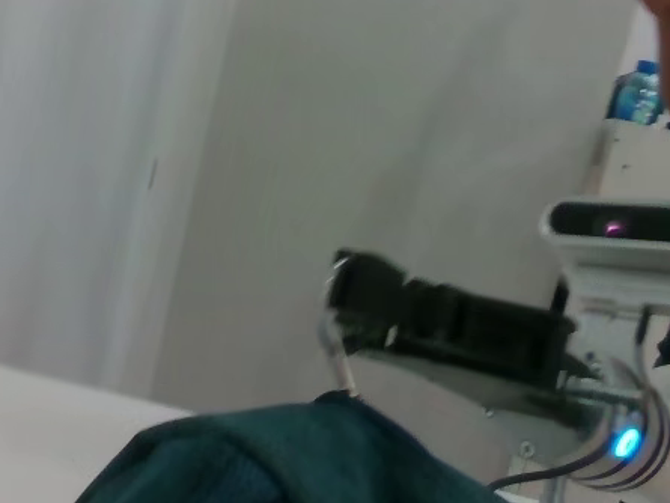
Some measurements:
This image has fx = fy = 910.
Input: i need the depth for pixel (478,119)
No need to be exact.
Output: about 167 cm
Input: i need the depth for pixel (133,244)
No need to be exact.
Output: about 129 cm
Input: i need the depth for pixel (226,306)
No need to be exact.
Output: about 174 cm
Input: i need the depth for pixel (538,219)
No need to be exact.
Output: about 170 cm
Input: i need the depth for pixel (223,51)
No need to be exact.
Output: about 164 cm
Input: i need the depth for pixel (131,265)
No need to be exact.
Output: about 132 cm
